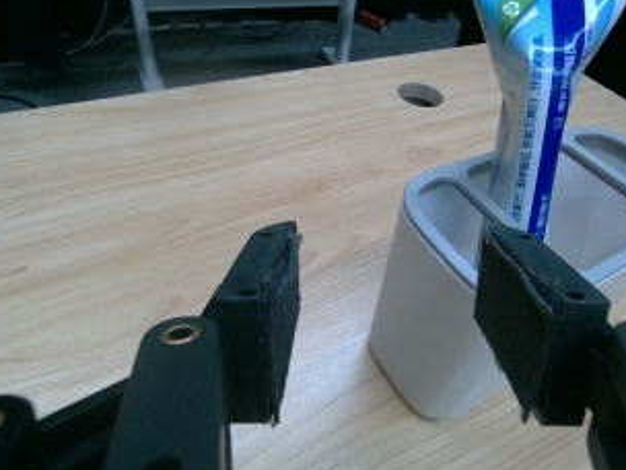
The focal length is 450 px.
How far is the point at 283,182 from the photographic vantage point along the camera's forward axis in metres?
0.35

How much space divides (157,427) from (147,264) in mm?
252

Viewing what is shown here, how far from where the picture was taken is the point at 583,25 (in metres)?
0.15

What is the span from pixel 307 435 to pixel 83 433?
0.588ft

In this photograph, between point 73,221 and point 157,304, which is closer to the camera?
point 157,304

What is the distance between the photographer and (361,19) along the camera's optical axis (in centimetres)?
214.3

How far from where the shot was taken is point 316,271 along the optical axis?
296mm

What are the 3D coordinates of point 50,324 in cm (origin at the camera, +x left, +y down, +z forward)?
(14.4, 4.9, 25.7)

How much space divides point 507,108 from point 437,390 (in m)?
0.13

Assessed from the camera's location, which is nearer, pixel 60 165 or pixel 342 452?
pixel 342 452

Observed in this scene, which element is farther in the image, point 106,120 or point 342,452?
point 106,120

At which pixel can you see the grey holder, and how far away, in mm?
(435, 308), 179 mm

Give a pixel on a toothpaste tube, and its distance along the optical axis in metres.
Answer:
(536,79), 0.153 metres

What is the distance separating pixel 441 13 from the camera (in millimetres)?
2245

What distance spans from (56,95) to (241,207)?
1463 millimetres

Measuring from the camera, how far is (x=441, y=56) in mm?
537

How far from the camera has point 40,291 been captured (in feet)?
0.89

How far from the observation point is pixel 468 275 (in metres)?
0.16

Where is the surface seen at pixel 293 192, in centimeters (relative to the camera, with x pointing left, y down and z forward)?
(1.4, -3.2, 34.6)
